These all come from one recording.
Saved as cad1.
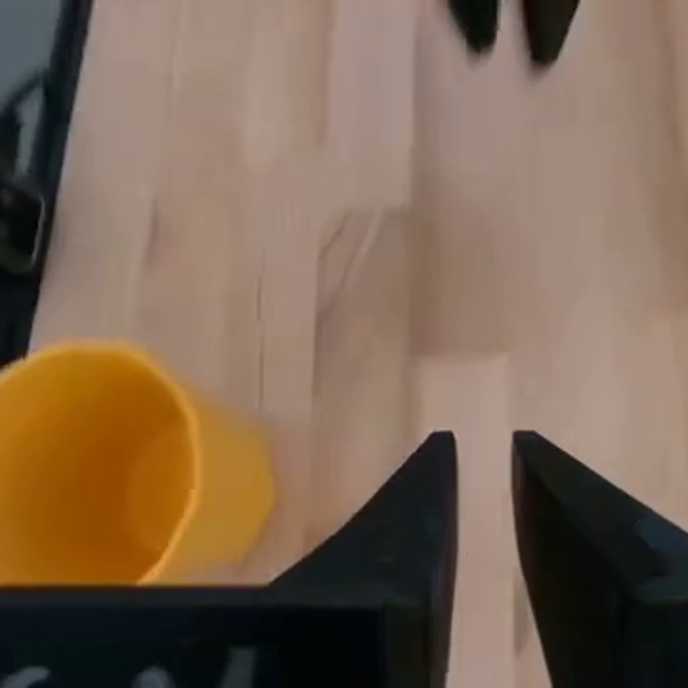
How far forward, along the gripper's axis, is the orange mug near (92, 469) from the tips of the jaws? 0.123 m
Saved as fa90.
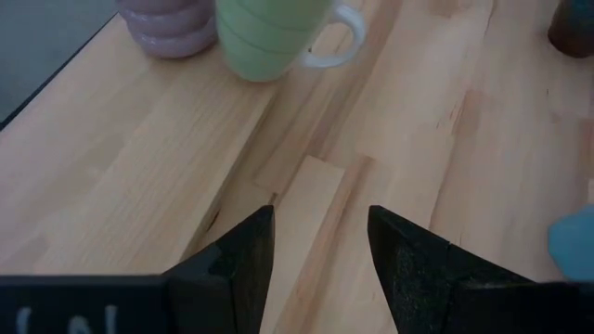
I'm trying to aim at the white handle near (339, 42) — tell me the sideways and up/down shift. 0.039 m right, then 0.078 m up
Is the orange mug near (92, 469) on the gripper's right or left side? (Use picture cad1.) Left
